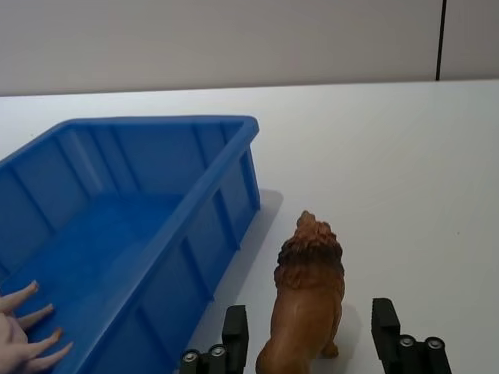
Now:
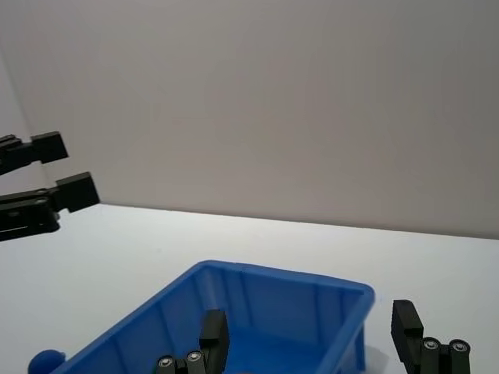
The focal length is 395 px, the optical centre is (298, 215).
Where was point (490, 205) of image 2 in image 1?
[388, 46]
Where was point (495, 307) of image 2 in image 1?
[390, 140]
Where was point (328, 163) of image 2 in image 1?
[215, 15]
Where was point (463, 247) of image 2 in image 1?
[363, 93]
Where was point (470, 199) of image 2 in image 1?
[368, 41]
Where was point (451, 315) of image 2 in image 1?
[348, 152]
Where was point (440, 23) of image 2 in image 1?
out of view
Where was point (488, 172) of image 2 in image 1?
[384, 6]
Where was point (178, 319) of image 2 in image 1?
[45, 186]
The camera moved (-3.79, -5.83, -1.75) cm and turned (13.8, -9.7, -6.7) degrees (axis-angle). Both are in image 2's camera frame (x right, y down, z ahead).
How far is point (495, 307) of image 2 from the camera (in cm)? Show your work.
Same point in image 1: (390, 140)
Lens distortion: small
With the camera's turn undone = (390, 140) rotated by (-13.8, 9.7, 6.7) degrees = (465, 250)
Parallax in y = 250 − 307 = -57 px
Pixels from centre = 250 − 215 = 35 px
Depth = (focal length × move down − pixels from centre × move ahead) / parallax = (395 × (-5.83) − 35 × (-1.75)) / (-57) = (-2302.85 − (-61.25)) / (-57) = -2241.6 / (-57) = 39.3 cm
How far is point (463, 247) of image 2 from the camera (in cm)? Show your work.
Same point in image 1: (363, 93)
Lens distortion: small
With the camera's turn undone = (363, 93) rotated by (-13.8, 9.7, 6.7) degrees = (439, 201)
Parallax in y = 201 − 247 = -46 px
Pixels from centre = 201 − 215 = -14 px
Depth = (focal length × move down − pixels from centre × move ahead) / parallax = (395 × (-5.83) − (-14) × (-1.75)) / (-46) = (-2302.85 − 24.5) / (-46) = -2327.35 / (-46) = 50.6 cm
